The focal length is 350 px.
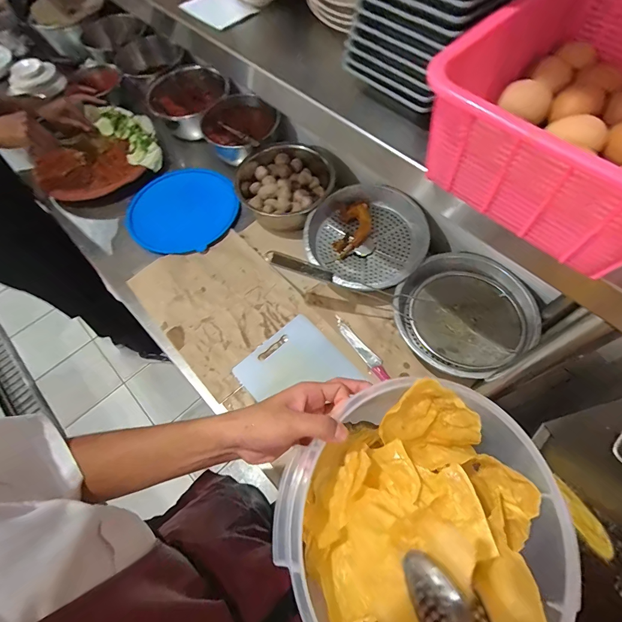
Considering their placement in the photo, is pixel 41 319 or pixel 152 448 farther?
pixel 41 319

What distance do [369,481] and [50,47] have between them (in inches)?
63.11

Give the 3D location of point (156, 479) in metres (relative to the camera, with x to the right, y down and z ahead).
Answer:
(-0.165, 0.180, 0.374)

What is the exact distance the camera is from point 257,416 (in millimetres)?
348

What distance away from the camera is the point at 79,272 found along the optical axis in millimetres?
1381

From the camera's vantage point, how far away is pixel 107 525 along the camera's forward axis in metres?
0.282

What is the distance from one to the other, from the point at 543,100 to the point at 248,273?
2.042 ft

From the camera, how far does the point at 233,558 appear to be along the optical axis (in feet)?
1.533

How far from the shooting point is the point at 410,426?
39.6 centimetres

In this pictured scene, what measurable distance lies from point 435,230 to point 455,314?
0.595 ft

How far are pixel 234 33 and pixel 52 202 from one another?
2.279ft

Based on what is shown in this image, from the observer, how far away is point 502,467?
0.405m

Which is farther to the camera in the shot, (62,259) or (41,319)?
(41,319)

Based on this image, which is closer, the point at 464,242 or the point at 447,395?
the point at 447,395

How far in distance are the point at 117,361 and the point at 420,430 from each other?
1661mm

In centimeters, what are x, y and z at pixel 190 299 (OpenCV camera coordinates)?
(-27.5, -2.5, 80.0)

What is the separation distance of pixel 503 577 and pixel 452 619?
12.0 cm

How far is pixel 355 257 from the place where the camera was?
78.6 cm

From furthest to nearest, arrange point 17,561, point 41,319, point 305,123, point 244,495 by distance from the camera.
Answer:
point 41,319, point 305,123, point 244,495, point 17,561

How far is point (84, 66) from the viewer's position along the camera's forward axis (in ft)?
3.888

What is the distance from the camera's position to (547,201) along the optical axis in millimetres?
269

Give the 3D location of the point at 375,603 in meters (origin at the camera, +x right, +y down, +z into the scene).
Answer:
(0.051, 0.233, 0.278)

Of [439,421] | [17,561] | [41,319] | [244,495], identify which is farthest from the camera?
[41,319]
